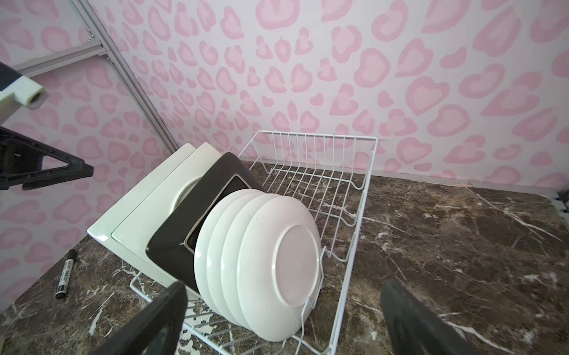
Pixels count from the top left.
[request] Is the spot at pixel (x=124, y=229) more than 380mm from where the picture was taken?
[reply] No.
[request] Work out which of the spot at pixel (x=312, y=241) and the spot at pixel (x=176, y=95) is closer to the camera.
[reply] Closer: the spot at pixel (x=312, y=241)
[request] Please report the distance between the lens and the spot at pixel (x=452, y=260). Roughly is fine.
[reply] The camera is 359mm from the spot at pixel (x=452, y=260).
